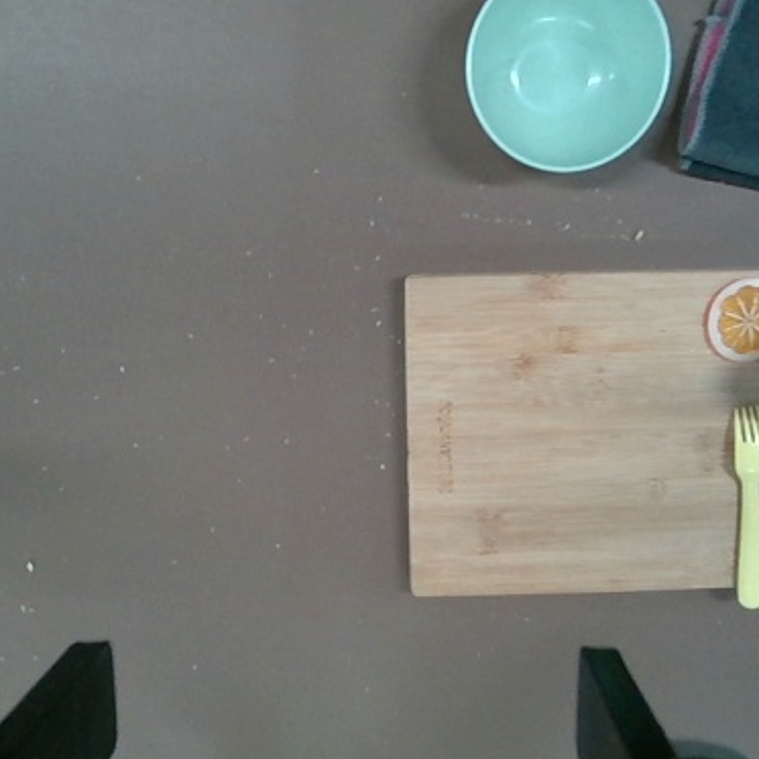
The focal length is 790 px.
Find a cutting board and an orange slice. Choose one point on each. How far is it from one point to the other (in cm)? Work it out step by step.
Cutting board: pixel (570, 397), depth ≈ 54.8 cm
Orange slice: pixel (747, 324), depth ≈ 53.3 cm
Difference in the image plane ≈ 12.8 cm
Depth difference = 54.8 - 53.3 = 1.5 cm
Total distance = √(difference in the image plane² + depth difference²) = √(12.8² + 1.5²) = 12.9 cm
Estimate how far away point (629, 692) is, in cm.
12.9
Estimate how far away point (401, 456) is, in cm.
57.2
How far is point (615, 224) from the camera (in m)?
0.53
